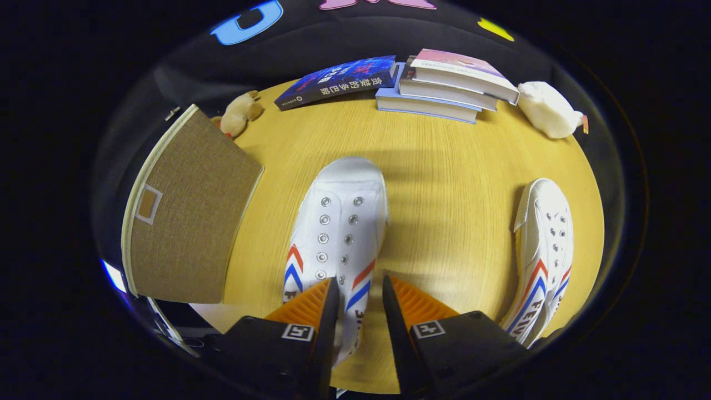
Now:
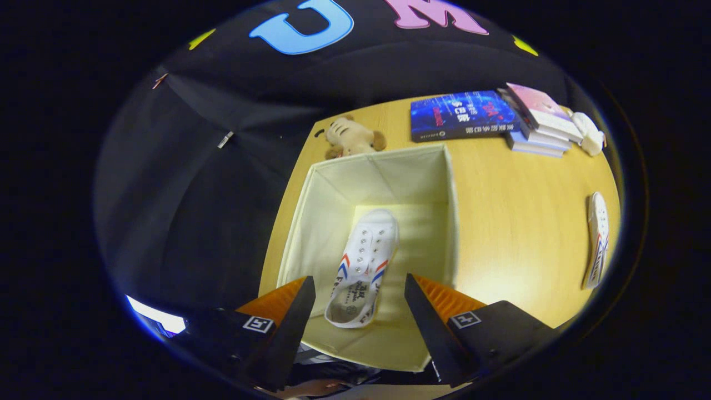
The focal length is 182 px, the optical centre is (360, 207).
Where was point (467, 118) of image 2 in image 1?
[328, 78]
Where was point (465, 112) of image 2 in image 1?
[333, 74]
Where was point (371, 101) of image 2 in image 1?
[288, 78]
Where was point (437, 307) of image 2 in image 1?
on the gripper
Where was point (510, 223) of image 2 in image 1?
hidden
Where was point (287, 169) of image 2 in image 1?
hidden
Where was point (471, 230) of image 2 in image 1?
[267, 200]
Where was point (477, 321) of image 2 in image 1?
on the gripper
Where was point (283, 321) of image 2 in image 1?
on the gripper
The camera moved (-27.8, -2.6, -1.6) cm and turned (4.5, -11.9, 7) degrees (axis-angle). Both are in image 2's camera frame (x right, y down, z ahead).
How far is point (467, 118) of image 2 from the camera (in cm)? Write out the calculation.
In image 1: (328, 78)
Lens distortion: too large to triangulate
Depth ~ 31.3 cm
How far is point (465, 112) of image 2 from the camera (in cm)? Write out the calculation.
In image 1: (333, 74)
Lens distortion: too large to triangulate
Depth ~ 32.2 cm
